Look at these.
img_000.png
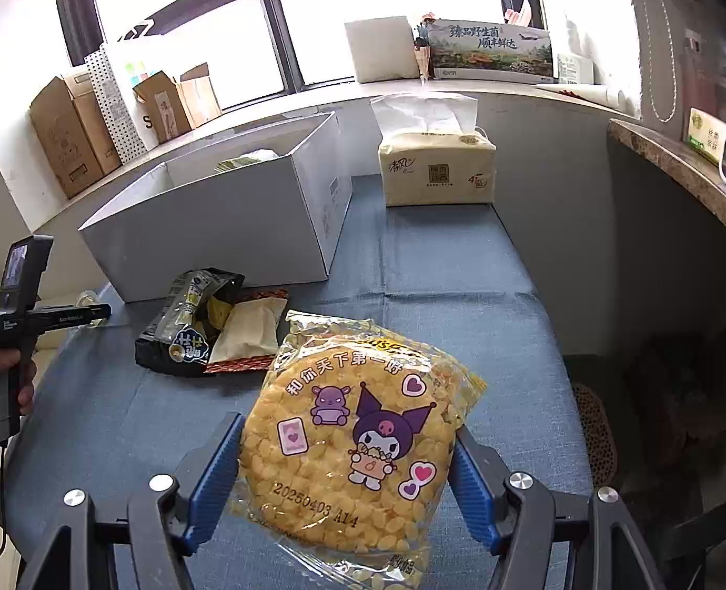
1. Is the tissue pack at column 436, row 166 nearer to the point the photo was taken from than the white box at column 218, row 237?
No
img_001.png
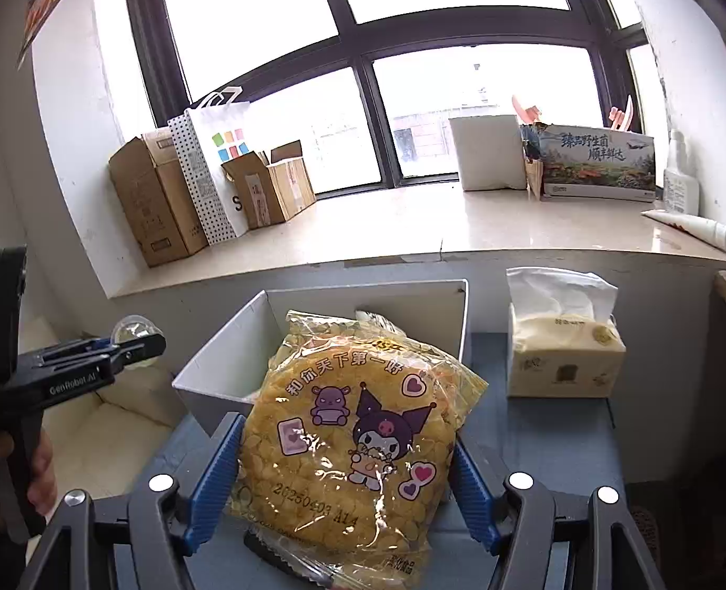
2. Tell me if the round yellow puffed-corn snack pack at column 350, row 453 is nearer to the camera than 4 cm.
No
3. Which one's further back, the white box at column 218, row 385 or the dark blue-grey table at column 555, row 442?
It's the white box.
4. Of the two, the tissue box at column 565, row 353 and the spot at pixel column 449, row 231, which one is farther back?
My answer is the spot at pixel column 449, row 231.
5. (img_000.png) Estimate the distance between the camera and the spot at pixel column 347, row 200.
Roughly 40.4 cm from the viewpoint.
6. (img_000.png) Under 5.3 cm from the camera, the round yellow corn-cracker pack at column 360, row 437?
No
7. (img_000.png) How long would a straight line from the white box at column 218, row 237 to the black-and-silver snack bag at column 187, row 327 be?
Roughly 8.8 cm.
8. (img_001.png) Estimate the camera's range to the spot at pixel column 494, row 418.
31.7 cm from the camera.
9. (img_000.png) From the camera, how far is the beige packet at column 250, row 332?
Somewhere near 23.2 cm.
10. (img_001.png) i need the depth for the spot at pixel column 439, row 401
It's 9.6 cm away.
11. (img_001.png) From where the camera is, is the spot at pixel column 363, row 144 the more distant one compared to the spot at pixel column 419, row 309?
Yes
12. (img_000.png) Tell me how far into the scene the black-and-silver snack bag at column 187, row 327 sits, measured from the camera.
Around 22.4 cm.
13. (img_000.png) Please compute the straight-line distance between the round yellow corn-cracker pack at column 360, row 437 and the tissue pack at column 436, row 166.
Close to 32.6 cm.
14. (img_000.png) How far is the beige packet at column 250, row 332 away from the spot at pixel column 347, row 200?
That's roughly 23.6 cm.
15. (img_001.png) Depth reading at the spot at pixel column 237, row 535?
Close to 24.1 cm.
